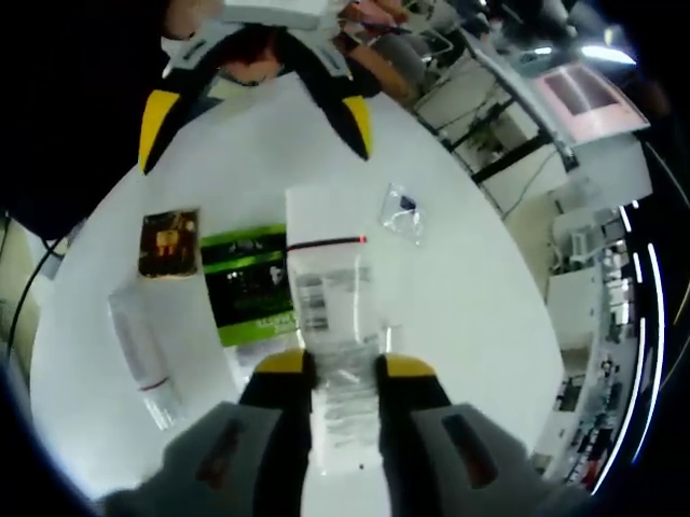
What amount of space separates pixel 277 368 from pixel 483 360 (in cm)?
31.7

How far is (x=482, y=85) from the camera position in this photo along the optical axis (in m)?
0.982

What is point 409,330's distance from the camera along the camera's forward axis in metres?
0.229

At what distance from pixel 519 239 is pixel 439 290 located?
2146mm

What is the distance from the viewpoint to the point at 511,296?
0.321 m

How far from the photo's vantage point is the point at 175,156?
175 mm

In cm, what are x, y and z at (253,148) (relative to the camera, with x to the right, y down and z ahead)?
(-9.6, -11.5, 21.0)

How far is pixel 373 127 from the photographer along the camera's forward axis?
279 mm

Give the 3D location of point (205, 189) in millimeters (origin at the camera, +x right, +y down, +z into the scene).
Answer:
(-133, -64, 183)

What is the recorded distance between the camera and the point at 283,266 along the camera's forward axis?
19.4cm

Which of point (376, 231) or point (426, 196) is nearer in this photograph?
point (376, 231)

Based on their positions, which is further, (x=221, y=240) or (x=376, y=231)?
(x=376, y=231)

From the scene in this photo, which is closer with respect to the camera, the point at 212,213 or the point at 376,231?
the point at 212,213

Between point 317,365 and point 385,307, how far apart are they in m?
0.136

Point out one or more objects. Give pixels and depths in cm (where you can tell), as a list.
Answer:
- white desk (463, 279): 27.6 cm
- small clear packet (401, 209)
- gold sachet (167, 243): 15.8 cm
- clear tube (330, 292)

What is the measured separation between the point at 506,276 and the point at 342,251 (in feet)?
1.181

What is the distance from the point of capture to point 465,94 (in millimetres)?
1117

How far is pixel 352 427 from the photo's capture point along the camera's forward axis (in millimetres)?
102
